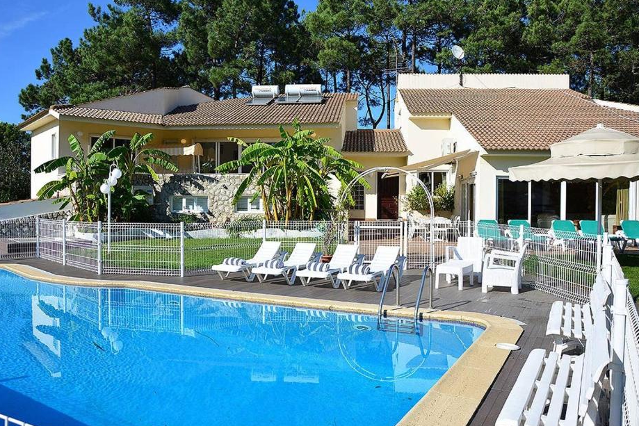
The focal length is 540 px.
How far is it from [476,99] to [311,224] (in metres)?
17.8

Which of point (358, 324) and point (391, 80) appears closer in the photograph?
point (358, 324)

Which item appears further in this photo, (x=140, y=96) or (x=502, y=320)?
(x=140, y=96)

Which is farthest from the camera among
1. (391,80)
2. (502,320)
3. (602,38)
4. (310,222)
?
(391,80)

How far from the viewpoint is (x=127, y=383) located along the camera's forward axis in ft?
24.1

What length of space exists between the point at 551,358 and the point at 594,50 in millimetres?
36070

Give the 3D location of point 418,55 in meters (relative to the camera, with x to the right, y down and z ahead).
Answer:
(7.54, -12.06, 41.13)

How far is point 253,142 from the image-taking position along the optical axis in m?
28.4

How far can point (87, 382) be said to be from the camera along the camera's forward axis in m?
7.37

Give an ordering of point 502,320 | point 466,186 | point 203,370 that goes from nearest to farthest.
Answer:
point 203,370 < point 502,320 < point 466,186

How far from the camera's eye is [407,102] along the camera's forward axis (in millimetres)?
28160

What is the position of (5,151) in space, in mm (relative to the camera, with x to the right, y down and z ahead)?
(-21110, -4165, 35622)

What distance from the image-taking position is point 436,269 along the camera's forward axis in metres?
12.8

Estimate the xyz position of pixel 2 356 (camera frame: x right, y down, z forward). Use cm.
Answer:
(-513, 232, 856)

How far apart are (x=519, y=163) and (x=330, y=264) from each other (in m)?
10.2

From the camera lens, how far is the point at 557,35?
121 feet

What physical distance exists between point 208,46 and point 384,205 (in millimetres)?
20631

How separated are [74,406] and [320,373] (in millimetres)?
3275

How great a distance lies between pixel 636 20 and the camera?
3310cm

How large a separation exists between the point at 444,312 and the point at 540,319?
1.65 metres

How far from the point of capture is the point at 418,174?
89.9 ft

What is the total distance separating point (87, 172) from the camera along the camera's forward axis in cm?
2244

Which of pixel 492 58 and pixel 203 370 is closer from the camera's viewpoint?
pixel 203 370
